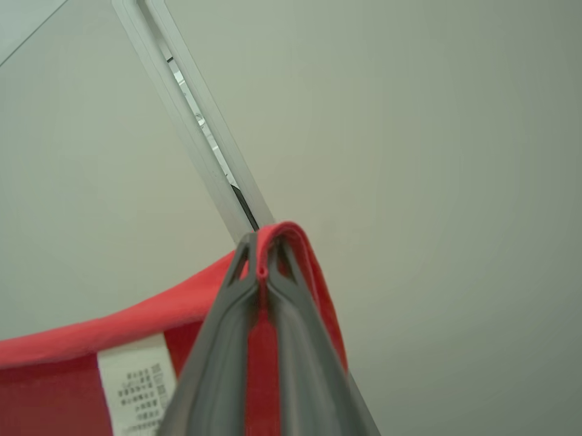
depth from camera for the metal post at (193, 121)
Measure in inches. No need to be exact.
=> Looks like 20 in.
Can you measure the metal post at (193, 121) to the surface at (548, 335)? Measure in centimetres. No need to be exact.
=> About 65 cm.
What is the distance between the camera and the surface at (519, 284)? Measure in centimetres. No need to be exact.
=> That's 47 cm.
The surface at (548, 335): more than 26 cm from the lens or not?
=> yes
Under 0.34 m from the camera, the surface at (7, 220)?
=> no
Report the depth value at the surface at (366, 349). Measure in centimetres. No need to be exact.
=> The camera is 52 cm from the surface at (366, 349).
